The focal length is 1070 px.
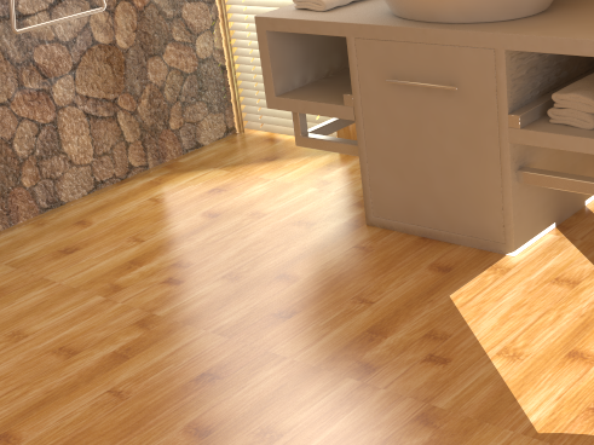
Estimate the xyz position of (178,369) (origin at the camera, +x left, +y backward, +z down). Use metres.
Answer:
(0.26, -2.36, 0.32)

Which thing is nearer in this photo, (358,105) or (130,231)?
(358,105)

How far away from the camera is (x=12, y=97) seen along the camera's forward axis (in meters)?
3.22

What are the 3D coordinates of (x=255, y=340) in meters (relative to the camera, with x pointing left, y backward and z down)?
(0.09, -2.44, 0.27)

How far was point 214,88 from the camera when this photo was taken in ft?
12.5

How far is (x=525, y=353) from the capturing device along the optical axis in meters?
2.23

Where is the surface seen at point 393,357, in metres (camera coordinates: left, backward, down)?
(-0.21, -2.29, 0.29)

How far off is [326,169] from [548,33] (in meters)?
1.18

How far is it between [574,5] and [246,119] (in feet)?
5.04

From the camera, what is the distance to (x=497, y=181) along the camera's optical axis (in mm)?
2632

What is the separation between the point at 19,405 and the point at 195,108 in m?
1.67

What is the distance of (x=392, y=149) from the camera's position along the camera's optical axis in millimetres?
2828

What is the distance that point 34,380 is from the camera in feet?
7.89

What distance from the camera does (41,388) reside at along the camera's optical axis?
236cm

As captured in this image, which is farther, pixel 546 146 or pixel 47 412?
pixel 546 146

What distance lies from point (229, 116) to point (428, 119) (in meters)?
1.32

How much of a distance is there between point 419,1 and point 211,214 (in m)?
0.96

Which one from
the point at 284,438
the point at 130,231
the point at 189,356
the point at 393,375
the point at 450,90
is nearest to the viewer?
the point at 284,438

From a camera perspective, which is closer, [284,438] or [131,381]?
[284,438]

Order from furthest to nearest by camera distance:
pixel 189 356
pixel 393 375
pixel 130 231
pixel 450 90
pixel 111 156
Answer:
pixel 111 156, pixel 130 231, pixel 450 90, pixel 189 356, pixel 393 375

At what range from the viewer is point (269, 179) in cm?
345

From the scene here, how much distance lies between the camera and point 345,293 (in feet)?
8.56

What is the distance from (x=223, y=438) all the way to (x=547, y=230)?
1.13 metres
